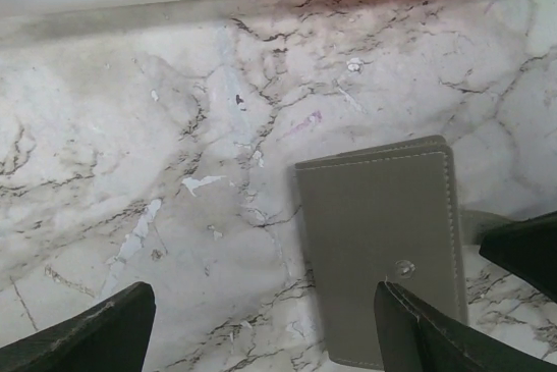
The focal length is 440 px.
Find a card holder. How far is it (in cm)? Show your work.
Position in the image: (377, 191)
Edges: (309, 263), (460, 246)
Size in the image = sqrt((460 - 309)^2 + (263 - 246)^2) = 152 px
True size ≈ 7.3 cm
Distance = focal length * true size / size in the image = 440 * 7.3 / 152 = 21.1 cm
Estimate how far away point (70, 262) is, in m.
0.207
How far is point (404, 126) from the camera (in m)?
0.232
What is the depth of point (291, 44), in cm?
21.4
